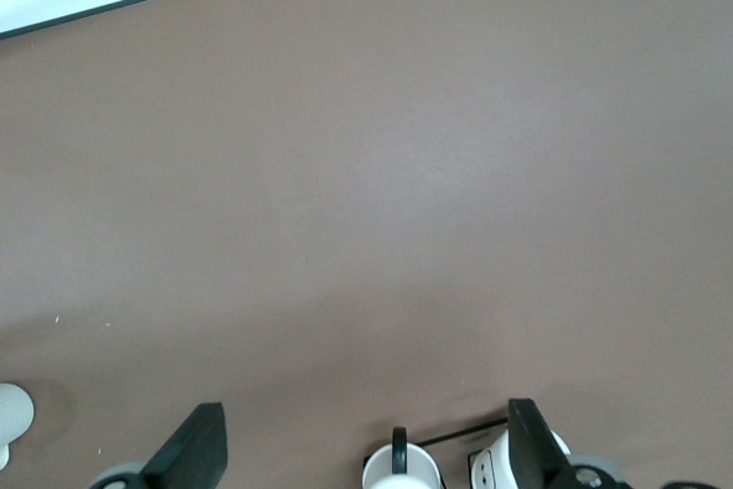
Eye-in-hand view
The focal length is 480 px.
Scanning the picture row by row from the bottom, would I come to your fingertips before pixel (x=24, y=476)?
No.
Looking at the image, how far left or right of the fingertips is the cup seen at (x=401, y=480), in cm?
Estimate: 1.5 centimetres to the right.
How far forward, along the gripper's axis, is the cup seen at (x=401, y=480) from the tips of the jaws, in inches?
The cup seen at (x=401, y=480) is 12.6 inches ahead.
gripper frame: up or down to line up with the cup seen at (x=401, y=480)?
Go down.
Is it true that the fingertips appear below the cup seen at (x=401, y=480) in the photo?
No.
